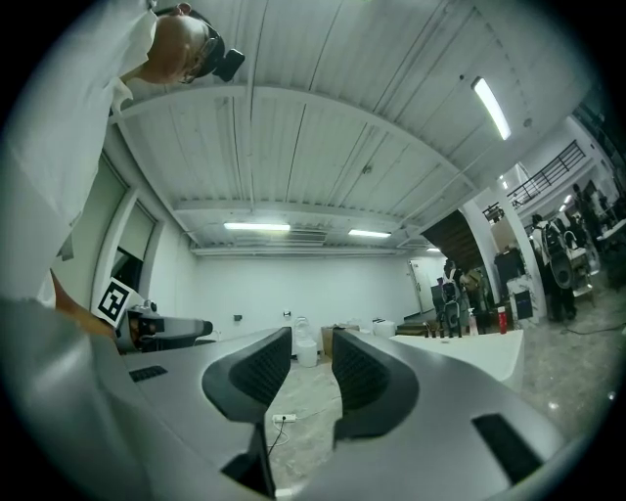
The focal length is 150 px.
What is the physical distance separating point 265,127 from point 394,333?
476.9 cm

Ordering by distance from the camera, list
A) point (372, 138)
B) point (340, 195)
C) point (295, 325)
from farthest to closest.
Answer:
point (295, 325) > point (340, 195) > point (372, 138)

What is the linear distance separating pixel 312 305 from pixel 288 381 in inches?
73.27

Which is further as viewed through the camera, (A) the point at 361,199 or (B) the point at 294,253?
(B) the point at 294,253

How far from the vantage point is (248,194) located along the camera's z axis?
2229mm

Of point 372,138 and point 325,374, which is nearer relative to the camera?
point 372,138

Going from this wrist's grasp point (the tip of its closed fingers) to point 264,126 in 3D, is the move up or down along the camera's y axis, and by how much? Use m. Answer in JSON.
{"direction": "up", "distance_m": 1.441}

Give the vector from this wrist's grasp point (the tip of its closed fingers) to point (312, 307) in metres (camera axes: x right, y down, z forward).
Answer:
(0.012, 1.321, 3.474)

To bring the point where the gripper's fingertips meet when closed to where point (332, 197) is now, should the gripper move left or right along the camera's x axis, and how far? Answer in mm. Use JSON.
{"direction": "right", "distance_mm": 357}

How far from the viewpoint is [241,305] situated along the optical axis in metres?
3.162

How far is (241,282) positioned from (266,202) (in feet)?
6.782

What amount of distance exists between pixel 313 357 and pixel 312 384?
723 mm

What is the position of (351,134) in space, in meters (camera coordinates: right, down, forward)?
(0.472, -1.423, 1.473)

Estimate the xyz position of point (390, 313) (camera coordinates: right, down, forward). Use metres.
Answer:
(2.428, 1.881, 4.093)

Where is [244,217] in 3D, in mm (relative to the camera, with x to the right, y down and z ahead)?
(-1338, -690, 2716)

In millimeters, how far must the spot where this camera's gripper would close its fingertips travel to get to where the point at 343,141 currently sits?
2083

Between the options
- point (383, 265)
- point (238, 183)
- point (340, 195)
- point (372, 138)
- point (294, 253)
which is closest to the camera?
point (372, 138)

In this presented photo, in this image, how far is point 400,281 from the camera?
4.609m

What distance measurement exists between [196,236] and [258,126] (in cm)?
268.3

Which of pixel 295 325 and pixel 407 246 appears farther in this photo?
pixel 407 246

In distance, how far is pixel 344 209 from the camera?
9.210ft

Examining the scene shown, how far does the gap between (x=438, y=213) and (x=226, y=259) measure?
561.7 centimetres

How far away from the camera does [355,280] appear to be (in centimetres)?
415.8

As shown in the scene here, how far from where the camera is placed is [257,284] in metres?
3.438

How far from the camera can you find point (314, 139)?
4.997 ft

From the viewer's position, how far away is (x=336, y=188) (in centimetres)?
232.5

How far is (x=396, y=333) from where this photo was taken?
140.87 inches
